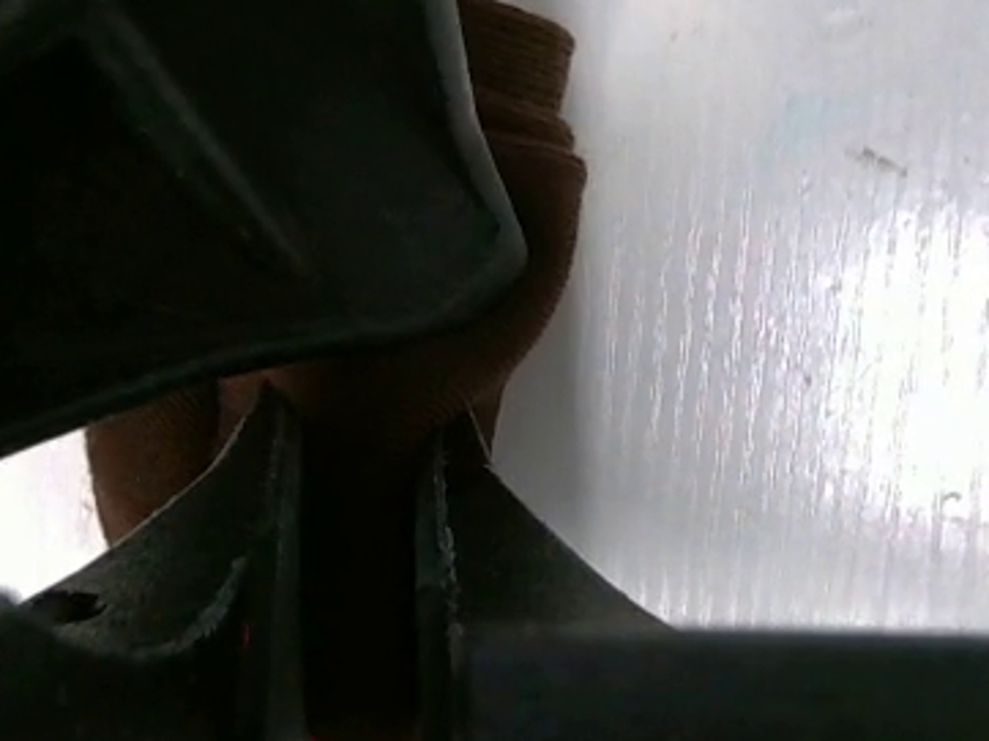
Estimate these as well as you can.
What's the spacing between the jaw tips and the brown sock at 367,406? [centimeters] Around 2.5 centimetres.
